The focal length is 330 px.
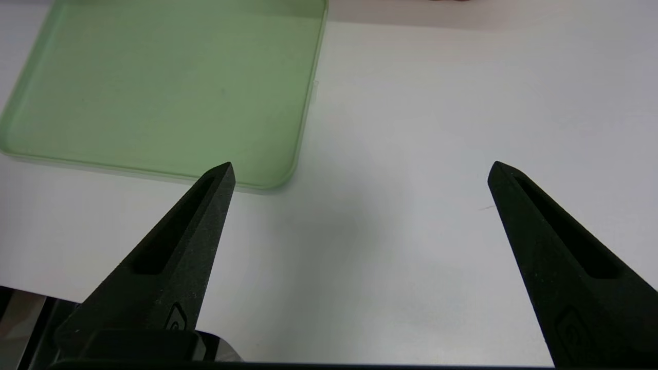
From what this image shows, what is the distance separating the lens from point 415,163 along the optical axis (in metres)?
0.340

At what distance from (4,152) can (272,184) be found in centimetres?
33.9

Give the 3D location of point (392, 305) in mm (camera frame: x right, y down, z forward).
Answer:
(56, 108, 305)

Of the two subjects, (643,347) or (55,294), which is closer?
(643,347)

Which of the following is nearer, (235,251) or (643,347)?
(643,347)

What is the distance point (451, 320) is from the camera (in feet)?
0.970

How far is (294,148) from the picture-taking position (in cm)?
35.9

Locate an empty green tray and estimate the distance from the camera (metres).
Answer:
(154, 82), 0.404 metres

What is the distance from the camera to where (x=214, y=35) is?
1.355ft

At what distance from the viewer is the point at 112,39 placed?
0.432 m

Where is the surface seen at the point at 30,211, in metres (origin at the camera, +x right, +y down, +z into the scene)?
(-0.346, 0.028, 0.379)

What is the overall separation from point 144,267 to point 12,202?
45.0cm

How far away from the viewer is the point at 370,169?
344 mm

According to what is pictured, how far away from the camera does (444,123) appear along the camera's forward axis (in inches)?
13.71

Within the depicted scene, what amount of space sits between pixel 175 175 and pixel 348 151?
192mm

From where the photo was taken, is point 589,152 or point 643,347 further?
point 589,152

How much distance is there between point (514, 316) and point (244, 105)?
0.344m

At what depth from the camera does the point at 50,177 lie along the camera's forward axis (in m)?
0.388
